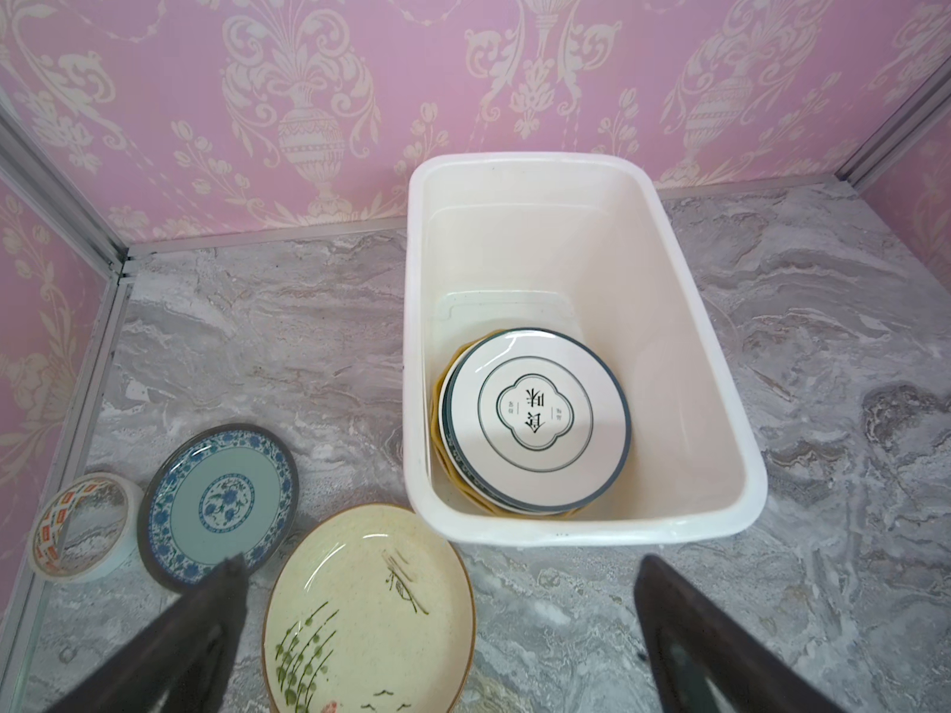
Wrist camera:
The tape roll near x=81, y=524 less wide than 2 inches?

No

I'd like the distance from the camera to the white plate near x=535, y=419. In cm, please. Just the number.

40.4

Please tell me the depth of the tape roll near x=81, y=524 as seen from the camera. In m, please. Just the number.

0.397

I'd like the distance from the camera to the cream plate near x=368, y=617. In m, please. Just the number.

0.361

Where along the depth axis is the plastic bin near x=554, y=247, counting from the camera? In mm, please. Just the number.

482

